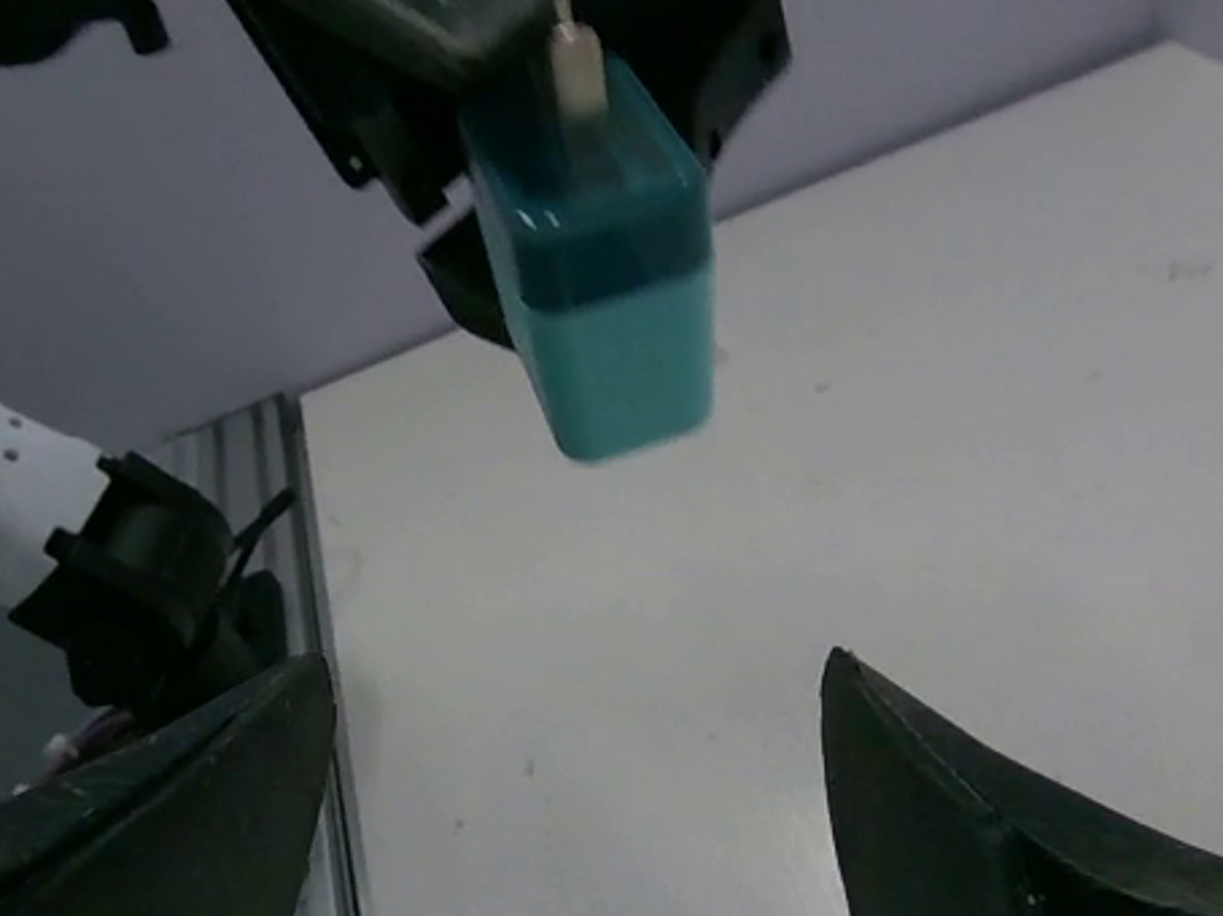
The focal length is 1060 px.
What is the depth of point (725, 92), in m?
0.23
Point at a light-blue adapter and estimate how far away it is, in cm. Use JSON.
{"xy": [591, 189], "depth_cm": 13.3}
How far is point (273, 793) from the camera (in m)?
0.12
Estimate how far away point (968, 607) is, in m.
0.48
